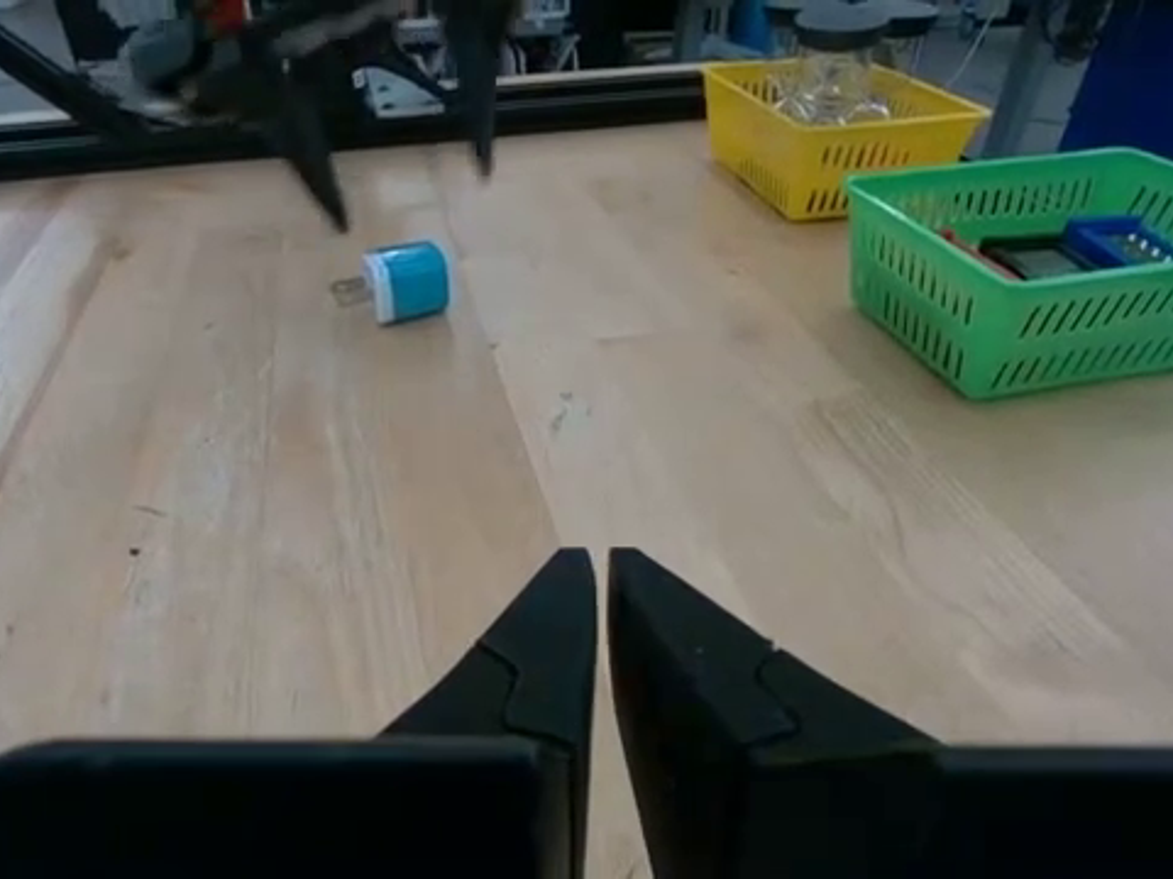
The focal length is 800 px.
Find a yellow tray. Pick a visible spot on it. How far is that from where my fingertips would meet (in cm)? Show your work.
Where the fingertips would meet: at (597, 583), depth ≈ 10.9 cm
Yellow tray: at (790, 157), depth ≈ 43.6 cm
Forward = object depth - fingertip depth = 43.6 - 10.9 = 32.7 cm
Right of the fingertips ≈ 13.8 cm
Down from the fingertips ≈ -17.8 cm
Straight-line distance = sqrt(forward^2 + right^2 + down^2) = sqrt(32.7^2 + 13.8^2 + (-17.8)^2) = 39.7 cm
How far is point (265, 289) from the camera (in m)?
0.403
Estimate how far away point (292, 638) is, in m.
0.223
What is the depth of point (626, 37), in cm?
333.0
